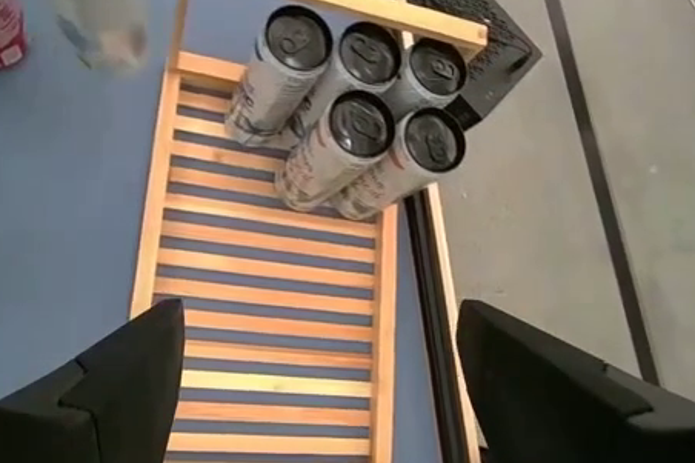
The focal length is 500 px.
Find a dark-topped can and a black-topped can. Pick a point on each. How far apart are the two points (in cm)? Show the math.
Dark-topped can: pixel (292, 48), depth ≈ 36.8 cm
Black-topped can: pixel (346, 142), depth ≈ 36.6 cm
Offset in the image plane ≈ 8.0 cm
Depth offset = 36.8 - 36.6 = 0.2 cm
Total distance = √(offset in the image plane² + depth offset²) = √(8.0² + 0.2²) = 8.0 cm
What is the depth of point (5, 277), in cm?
42.2
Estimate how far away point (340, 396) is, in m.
0.481
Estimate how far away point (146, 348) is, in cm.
7.9
